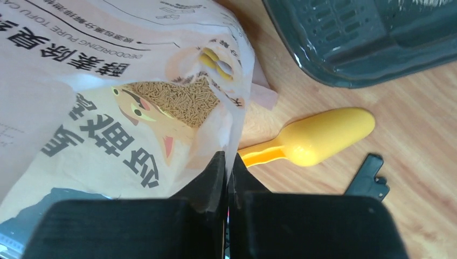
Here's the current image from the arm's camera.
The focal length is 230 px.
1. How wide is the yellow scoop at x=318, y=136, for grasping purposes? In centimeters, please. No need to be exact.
6 centimeters
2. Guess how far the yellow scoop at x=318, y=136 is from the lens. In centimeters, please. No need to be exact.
28 centimeters
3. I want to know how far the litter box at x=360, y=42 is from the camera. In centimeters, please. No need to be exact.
18 centimeters
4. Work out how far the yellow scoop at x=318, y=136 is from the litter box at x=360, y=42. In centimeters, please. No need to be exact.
12 centimeters
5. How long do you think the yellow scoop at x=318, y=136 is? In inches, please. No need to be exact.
6 inches
